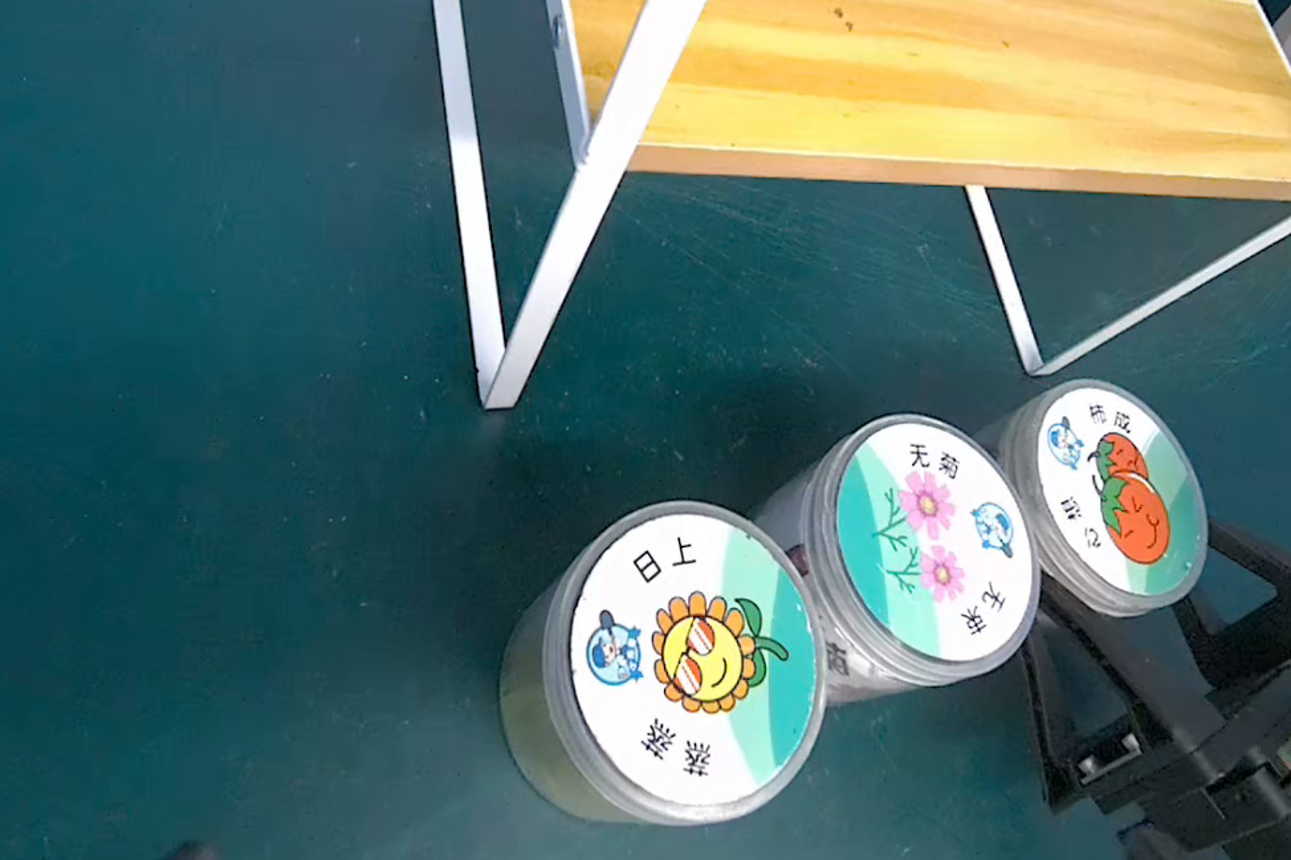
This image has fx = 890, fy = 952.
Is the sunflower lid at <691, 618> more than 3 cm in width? Yep.
